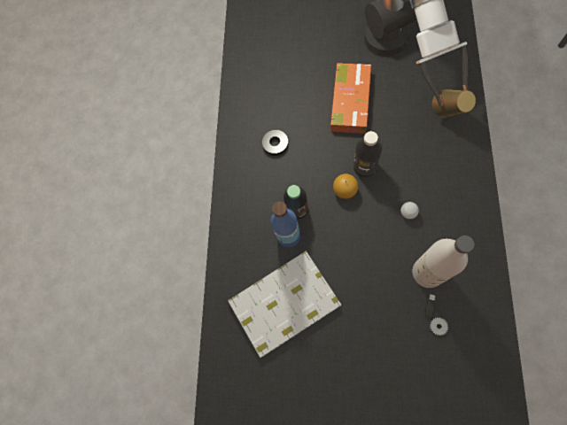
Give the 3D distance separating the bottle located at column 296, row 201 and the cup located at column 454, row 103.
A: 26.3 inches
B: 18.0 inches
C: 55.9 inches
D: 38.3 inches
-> B: 18.0 inches
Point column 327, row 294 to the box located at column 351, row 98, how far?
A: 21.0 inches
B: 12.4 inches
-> A: 21.0 inches
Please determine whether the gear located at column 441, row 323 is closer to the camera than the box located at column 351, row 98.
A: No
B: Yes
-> B: Yes
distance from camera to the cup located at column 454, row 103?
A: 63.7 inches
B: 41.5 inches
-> B: 41.5 inches
